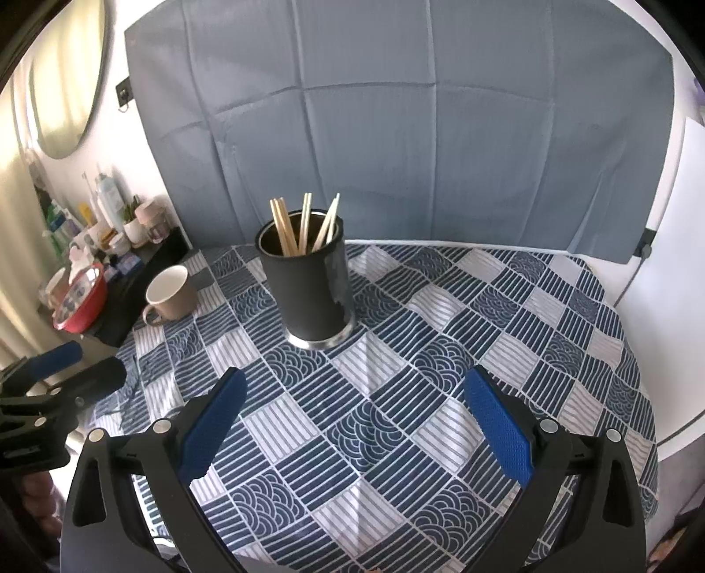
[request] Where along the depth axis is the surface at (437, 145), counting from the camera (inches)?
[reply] About 14.9 inches.
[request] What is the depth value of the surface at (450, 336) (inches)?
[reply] About 14.8 inches.
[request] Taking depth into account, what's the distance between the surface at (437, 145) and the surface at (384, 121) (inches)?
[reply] About 3.7 inches.
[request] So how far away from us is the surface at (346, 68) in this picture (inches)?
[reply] About 12.0 inches.
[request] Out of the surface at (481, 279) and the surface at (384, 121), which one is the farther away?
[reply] The surface at (481, 279).
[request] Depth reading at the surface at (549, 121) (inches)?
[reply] About 11.5 inches.
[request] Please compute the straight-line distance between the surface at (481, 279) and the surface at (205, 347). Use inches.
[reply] About 19.5 inches.
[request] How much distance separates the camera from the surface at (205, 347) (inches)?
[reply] About 15.7 inches.
